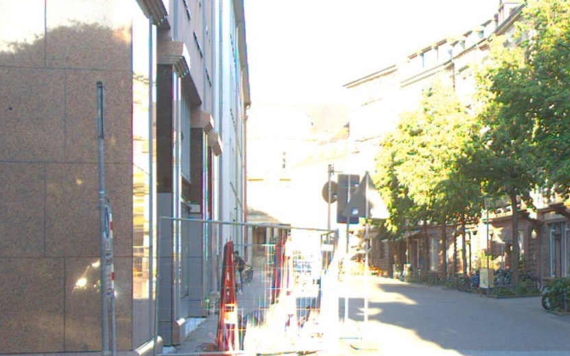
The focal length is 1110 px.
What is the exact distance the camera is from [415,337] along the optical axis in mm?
22599

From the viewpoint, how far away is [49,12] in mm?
14747

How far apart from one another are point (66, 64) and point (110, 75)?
1.87ft

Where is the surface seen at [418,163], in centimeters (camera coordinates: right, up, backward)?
(765, 80, -6318)

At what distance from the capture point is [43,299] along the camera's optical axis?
1452 cm

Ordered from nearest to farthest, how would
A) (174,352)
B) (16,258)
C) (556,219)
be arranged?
(16,258), (174,352), (556,219)

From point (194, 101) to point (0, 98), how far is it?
16.9 m

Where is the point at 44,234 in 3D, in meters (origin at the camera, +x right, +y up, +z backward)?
(-3.03, -0.70, -14.57)

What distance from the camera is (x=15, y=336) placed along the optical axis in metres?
14.5

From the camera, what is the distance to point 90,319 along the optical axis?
14586mm

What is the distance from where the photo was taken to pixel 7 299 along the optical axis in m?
14.5

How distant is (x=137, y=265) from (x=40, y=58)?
2.81 meters

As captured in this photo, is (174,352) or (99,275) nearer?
(99,275)

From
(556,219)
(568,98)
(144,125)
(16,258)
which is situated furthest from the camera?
(556,219)

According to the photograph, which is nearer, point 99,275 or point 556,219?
point 99,275

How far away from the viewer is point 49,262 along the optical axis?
1456 centimetres

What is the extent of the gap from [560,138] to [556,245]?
2891 centimetres

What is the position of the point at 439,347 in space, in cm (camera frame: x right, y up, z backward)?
(286, -301, -2037)

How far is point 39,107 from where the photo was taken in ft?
48.2

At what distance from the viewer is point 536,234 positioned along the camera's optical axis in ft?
215

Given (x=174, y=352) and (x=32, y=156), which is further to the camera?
(x=174, y=352)

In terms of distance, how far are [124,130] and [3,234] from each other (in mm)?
1954

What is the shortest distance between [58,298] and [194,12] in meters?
14.7
